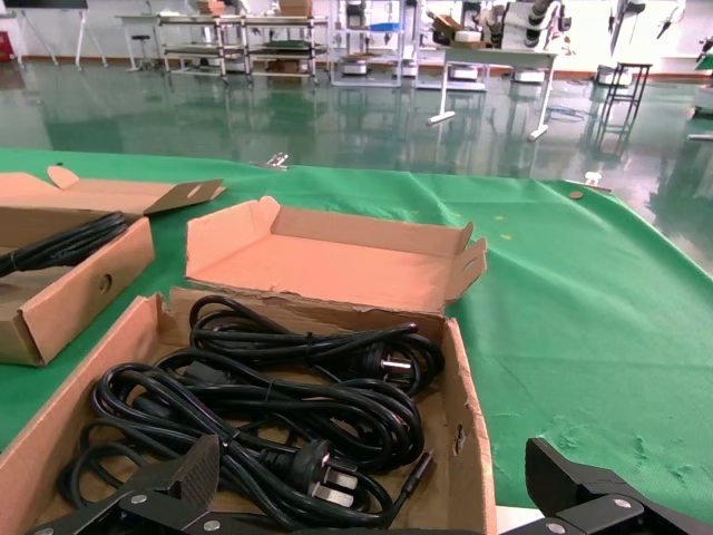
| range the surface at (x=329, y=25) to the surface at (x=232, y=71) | 1.29 metres |
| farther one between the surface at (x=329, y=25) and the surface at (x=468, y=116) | the surface at (x=329, y=25) |
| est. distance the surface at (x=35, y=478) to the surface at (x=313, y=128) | 3.34 metres |
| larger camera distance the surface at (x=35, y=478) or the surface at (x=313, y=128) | the surface at (x=313, y=128) |
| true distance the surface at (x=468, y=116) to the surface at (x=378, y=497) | 3.75 metres |
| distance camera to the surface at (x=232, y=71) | 5.03 metres |
